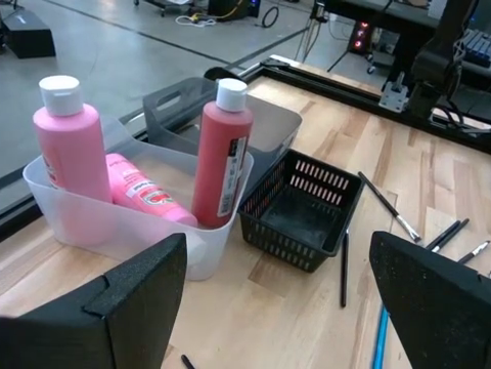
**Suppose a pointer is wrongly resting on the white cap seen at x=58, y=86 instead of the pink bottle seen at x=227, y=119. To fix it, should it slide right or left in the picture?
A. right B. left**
A

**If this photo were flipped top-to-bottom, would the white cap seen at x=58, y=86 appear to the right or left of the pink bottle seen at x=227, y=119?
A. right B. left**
B

